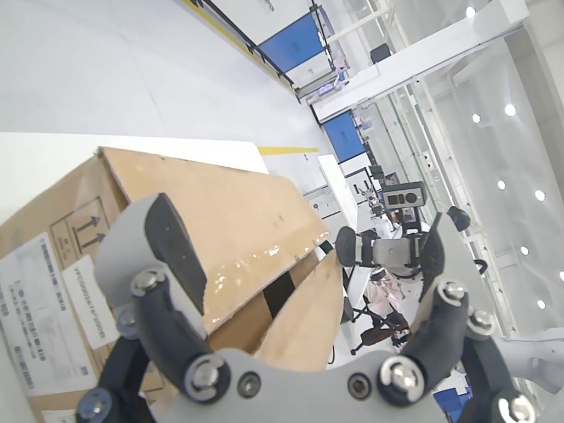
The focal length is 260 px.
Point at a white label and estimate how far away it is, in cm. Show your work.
Position in the image: (96, 318)
Edge pixels: (75, 263), (105, 344)
Apparent span = sqrt((105 - 75)^2 + (344 - 263)^2) = 86 px
Physical span ≈ 5.2 cm
Distance from the camera = focal length * physical span / apparent span = 260 * 5.2 / 86 = 15.7 cm
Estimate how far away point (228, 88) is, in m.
2.54
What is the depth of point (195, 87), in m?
1.96
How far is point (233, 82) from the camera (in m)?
2.73
